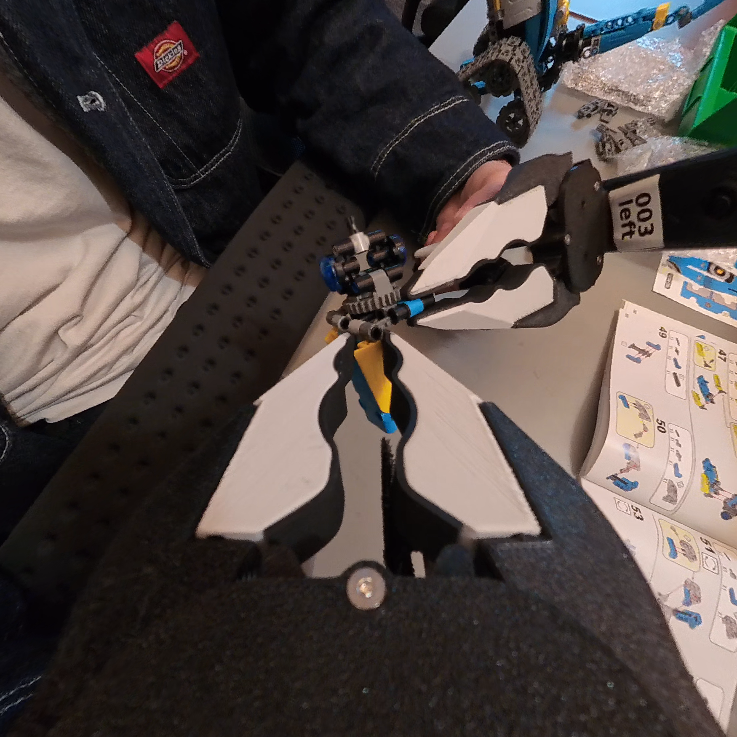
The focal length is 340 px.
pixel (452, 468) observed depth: 3.0in.
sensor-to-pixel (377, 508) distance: 10.4in.
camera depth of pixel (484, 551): 2.4in.
